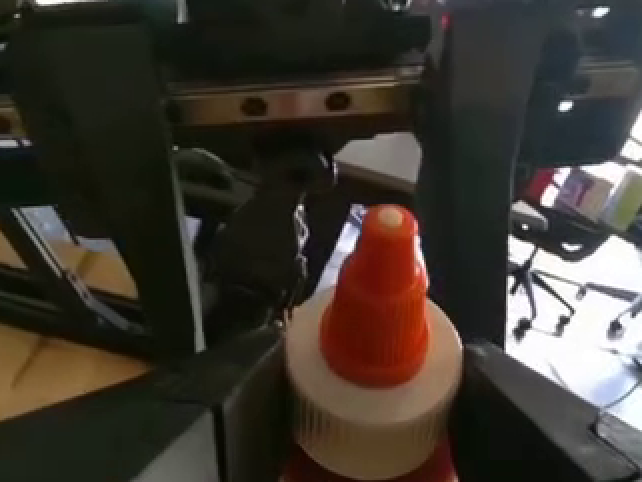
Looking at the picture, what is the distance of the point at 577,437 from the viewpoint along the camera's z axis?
0.07m

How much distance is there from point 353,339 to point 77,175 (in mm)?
71

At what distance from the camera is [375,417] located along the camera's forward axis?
8.6cm

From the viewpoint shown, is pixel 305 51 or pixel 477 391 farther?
pixel 305 51

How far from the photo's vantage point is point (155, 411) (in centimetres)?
6.4

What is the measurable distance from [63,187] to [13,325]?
0.52 m

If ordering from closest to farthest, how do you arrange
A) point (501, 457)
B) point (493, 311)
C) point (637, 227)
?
point (501, 457)
point (493, 311)
point (637, 227)

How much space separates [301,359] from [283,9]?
88 millimetres

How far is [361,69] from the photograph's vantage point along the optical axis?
0.494 ft

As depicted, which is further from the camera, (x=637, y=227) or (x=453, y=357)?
(x=637, y=227)

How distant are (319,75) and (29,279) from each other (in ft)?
1.82

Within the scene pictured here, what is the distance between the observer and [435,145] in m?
0.14

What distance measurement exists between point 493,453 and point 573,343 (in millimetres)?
3634

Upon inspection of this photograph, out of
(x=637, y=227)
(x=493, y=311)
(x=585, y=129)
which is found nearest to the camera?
(x=493, y=311)

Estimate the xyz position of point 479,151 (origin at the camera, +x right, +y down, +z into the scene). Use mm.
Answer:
(31, -17, 126)

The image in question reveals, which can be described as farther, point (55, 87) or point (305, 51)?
point (305, 51)

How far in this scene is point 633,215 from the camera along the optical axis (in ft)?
7.79

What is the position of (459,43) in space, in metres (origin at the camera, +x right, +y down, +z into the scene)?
(0.027, -0.039, 0.129)

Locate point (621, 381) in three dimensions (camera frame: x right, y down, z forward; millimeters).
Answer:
(1492, 696, 3224)

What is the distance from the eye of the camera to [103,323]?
1.966ft

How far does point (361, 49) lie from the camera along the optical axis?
148mm

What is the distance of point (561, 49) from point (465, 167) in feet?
0.13

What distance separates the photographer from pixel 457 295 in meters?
0.12
